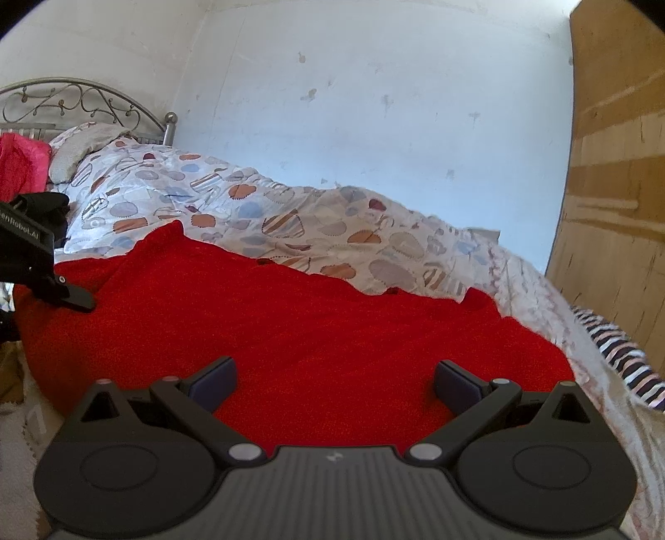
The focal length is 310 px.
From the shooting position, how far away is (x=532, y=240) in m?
1.287

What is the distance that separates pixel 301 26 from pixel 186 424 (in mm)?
1967

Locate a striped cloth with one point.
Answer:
(624,357)

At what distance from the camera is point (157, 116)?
1.480 metres

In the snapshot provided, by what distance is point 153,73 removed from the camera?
128.6cm

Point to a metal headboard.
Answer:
[83, 108]

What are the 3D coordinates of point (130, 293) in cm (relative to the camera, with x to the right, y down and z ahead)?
(-14.6, 0.4, 18.5)

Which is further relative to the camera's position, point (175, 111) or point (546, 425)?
point (175, 111)

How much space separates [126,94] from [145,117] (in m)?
0.221

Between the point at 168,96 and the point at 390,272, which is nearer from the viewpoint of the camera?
the point at 390,272

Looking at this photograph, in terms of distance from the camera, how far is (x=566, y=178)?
3.767 ft

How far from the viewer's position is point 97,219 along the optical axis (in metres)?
0.433

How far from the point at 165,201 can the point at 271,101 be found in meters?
1.230

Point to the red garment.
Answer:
[312, 332]

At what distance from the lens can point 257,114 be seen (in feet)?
4.860

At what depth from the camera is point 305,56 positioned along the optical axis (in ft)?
4.370

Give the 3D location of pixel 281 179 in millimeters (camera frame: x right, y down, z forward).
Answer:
(-287, -581, 1546)

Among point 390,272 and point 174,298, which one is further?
point 390,272

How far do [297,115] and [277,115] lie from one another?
12.1 centimetres

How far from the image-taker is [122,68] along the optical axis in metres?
1.054
